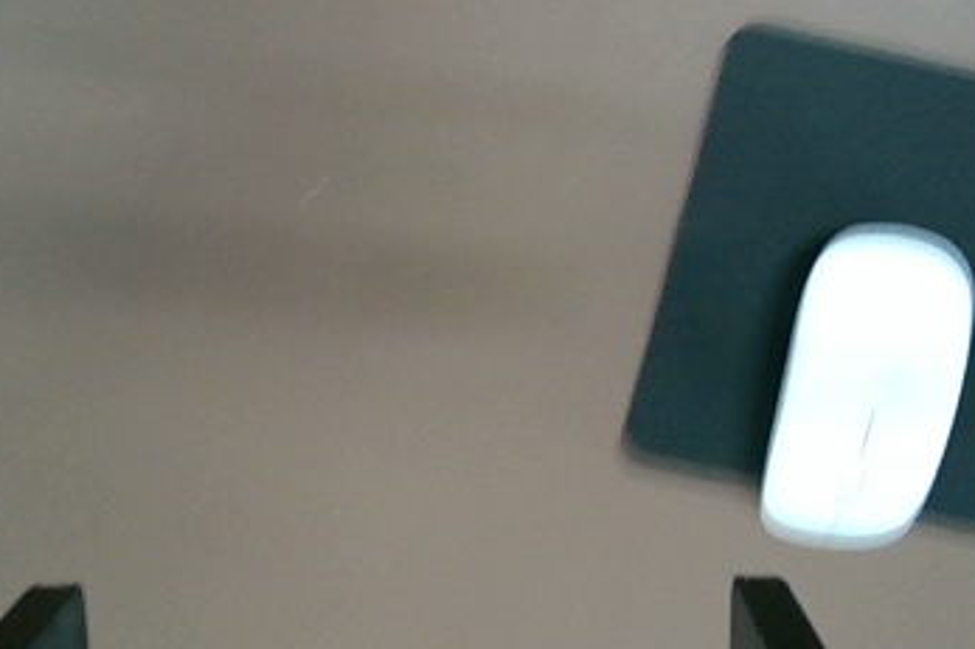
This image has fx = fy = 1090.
Would you say the mouse is left or right of the gripper?
Answer: right
how much further does the gripper need to advance to be level with the mouse
Answer in cm.
Answer: 19.5
